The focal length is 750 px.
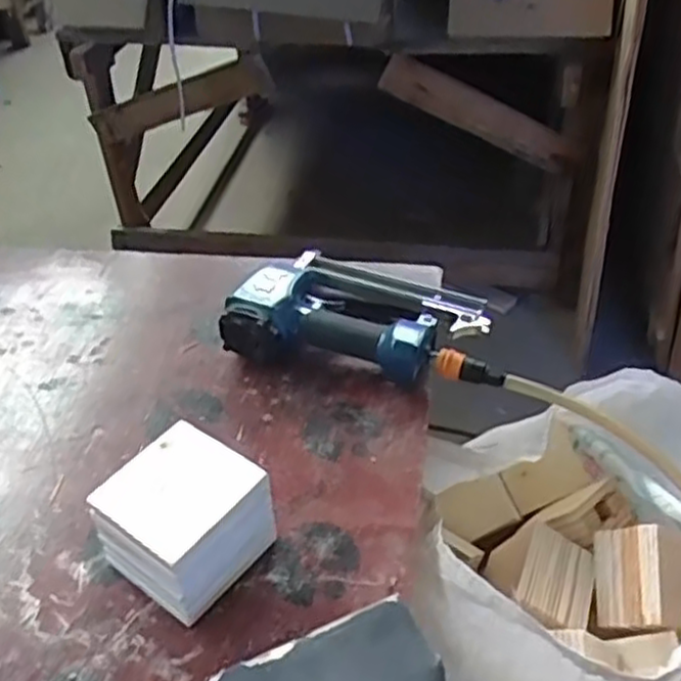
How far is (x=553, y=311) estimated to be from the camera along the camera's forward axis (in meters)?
1.659

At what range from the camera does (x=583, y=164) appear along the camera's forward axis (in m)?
1.468

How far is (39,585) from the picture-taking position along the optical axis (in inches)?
22.12

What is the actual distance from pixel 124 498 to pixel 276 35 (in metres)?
1.059

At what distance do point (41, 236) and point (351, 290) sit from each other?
2038 millimetres

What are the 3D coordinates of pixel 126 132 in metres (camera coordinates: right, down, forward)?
(-0.441, -0.430, 1.563)

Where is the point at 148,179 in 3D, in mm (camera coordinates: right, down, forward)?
(-421, -356, 1670)

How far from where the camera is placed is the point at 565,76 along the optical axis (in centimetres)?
128.1

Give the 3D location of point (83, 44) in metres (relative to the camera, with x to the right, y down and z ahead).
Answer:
(-0.468, -0.540, 1.383)

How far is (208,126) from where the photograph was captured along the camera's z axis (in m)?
1.744

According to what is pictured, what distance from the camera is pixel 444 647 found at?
58.7 centimetres

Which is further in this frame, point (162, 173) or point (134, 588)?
point (162, 173)

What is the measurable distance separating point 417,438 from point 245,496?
0.185m

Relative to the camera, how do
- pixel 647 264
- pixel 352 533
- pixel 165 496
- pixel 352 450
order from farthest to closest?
pixel 647 264
pixel 352 450
pixel 352 533
pixel 165 496

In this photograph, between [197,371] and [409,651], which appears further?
[197,371]

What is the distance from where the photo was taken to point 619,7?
1.088 meters

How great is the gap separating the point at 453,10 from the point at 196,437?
959 mm

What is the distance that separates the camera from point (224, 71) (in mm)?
1480

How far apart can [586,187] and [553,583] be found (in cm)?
103.5

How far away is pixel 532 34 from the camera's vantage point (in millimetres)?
1218

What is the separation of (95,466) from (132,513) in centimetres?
14.0

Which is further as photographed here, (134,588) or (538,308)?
(538,308)

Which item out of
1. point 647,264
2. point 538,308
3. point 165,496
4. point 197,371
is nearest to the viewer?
point 165,496
